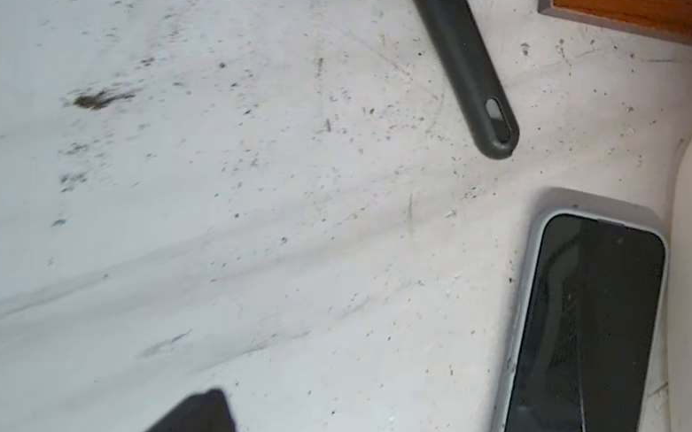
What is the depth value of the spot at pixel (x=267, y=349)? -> It's 28.1cm away.
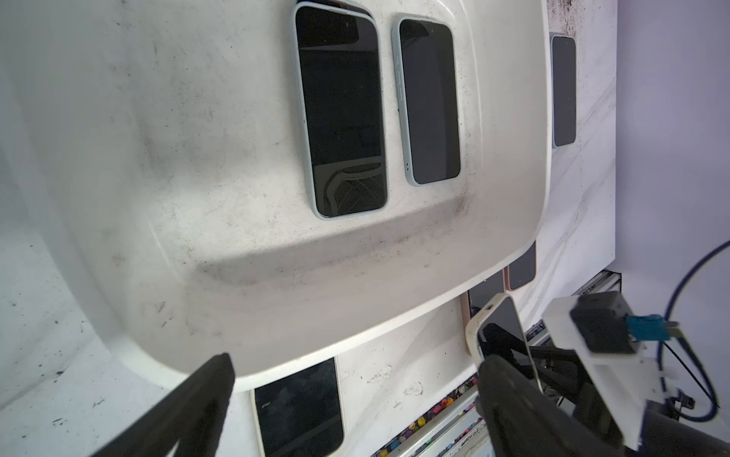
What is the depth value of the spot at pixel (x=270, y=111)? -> It's 20.1cm away.
